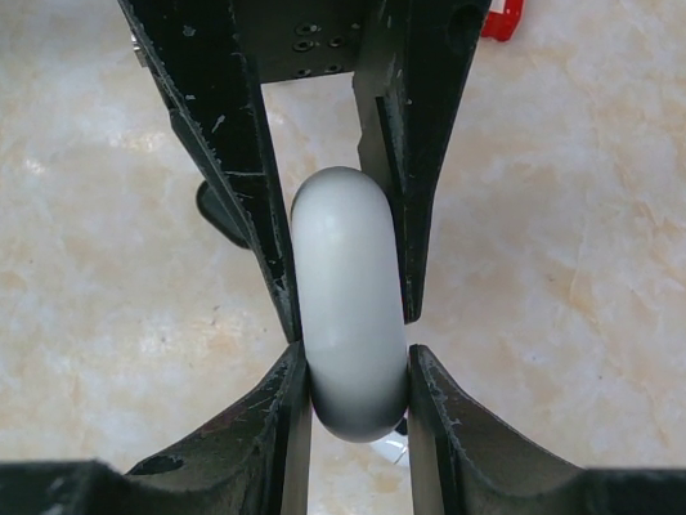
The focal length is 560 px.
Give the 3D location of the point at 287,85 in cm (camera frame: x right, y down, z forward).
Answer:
(-4.4, -13.8, 45.9)

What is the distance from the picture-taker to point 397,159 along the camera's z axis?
130mm

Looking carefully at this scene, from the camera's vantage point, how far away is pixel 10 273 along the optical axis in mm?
435

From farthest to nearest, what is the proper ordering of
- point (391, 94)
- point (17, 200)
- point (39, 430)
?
point (17, 200) > point (39, 430) > point (391, 94)

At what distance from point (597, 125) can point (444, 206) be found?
0.487 ft

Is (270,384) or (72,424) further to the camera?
(72,424)

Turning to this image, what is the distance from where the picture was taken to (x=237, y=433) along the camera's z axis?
0.087 meters

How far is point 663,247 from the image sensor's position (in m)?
0.436

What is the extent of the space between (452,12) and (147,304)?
371mm

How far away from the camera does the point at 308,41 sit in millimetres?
153

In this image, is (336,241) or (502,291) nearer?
(336,241)

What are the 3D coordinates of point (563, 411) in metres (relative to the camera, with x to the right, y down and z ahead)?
(0.171, 0.119, 0.416)

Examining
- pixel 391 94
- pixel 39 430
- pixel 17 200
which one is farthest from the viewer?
pixel 17 200

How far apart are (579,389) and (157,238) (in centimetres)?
34.8

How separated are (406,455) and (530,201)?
22.1 cm

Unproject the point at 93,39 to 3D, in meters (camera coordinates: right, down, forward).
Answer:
(-0.200, -0.175, 0.465)

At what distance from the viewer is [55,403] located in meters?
0.419

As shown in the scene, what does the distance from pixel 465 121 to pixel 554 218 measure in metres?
0.107

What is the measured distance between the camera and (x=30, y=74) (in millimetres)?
461

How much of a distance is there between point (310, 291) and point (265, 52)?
0.071m

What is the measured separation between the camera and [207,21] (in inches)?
4.05

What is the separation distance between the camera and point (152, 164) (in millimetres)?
448

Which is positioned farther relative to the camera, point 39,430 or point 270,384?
point 39,430
